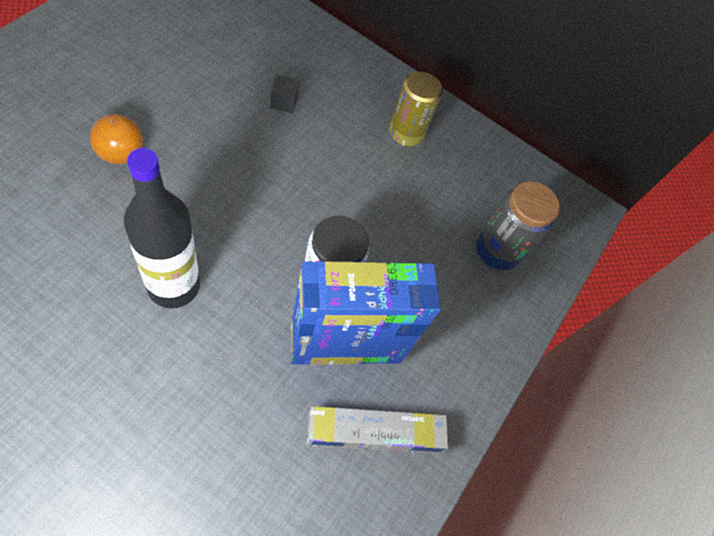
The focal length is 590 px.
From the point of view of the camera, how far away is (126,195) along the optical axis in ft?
3.036

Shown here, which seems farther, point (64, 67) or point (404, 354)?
point (64, 67)

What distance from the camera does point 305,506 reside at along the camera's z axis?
2.509 ft

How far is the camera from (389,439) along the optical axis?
0.781 meters

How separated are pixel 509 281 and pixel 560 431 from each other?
305mm

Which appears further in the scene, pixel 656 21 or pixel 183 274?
pixel 656 21

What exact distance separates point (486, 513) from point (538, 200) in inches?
24.80

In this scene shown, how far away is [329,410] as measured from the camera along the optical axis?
78.5 centimetres

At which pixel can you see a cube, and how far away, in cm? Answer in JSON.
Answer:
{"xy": [284, 94], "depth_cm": 101.8}

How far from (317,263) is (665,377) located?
1.665 feet

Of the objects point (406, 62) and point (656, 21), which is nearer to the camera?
point (656, 21)

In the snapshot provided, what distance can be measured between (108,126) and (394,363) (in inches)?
21.97

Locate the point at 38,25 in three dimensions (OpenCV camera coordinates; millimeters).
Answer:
(-564, -430, 1049)

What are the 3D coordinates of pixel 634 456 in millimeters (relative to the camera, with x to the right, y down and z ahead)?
(347, 236, 742)

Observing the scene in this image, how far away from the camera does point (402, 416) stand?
2.617 ft

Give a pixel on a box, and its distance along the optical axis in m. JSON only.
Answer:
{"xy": [361, 311], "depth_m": 0.684}

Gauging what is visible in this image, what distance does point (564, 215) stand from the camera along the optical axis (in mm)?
1054

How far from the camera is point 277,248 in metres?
0.927

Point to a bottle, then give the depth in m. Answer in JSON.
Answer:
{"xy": [161, 235], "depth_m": 0.684}

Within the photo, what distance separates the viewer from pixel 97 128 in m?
0.895
